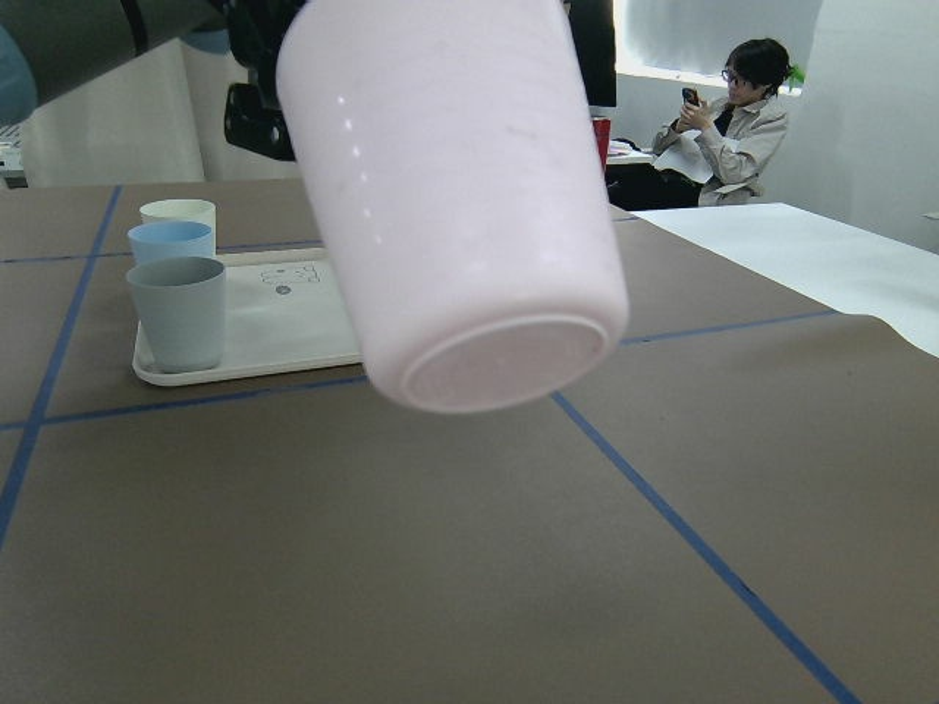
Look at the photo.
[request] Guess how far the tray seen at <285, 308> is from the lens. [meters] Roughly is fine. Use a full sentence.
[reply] The z-distance from the camera to the tray seen at <285, 308> is 0.71 m.
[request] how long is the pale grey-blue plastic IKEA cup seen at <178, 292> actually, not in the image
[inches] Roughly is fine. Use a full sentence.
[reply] Physically, the pale grey-blue plastic IKEA cup seen at <178, 292> is about 4 in in length.
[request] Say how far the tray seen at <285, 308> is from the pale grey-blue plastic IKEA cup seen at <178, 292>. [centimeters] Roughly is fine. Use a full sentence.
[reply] The tray seen at <285, 308> and the pale grey-blue plastic IKEA cup seen at <178, 292> sit about 18 cm from each other.
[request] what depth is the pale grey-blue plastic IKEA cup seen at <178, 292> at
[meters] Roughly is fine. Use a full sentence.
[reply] The pale grey-blue plastic IKEA cup seen at <178, 292> appears at a camera distance of 0.54 m.
